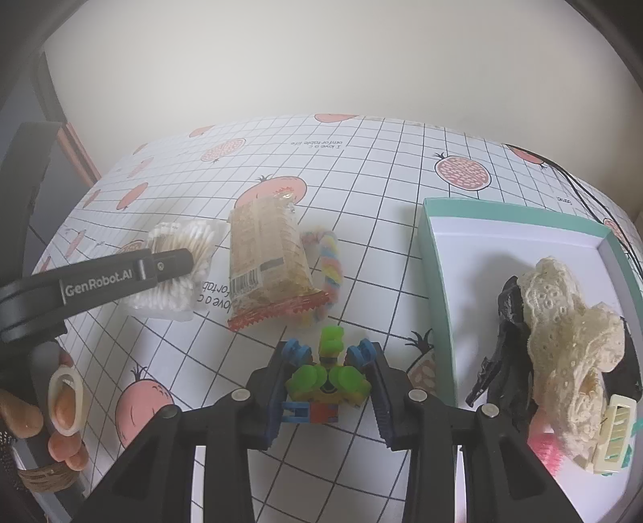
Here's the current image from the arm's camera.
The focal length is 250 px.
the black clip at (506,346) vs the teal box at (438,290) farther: teal box
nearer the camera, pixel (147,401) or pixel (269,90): pixel (147,401)
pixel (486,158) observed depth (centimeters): 22.6
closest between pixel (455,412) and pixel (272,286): pixel (455,412)
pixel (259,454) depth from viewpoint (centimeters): 10.7
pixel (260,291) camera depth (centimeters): 11.9
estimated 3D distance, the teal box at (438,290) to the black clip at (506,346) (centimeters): 4.7
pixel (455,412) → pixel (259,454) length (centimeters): 10.1
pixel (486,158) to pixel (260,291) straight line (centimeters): 29.6
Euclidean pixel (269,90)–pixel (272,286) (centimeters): 41.6
